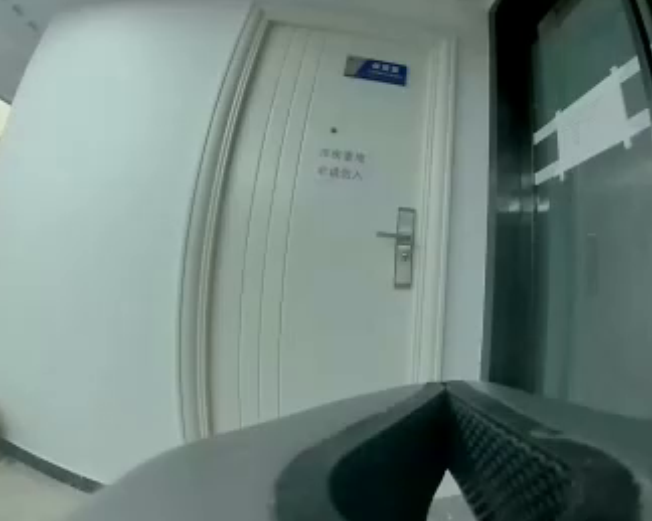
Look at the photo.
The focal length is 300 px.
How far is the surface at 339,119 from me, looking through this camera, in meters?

1.3

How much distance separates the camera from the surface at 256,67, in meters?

1.3

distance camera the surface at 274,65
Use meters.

1.3

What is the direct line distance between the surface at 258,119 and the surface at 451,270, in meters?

1.0

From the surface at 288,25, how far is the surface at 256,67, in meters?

0.3

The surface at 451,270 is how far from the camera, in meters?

1.2

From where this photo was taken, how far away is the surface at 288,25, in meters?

1.3

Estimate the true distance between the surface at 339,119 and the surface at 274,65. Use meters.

0.4

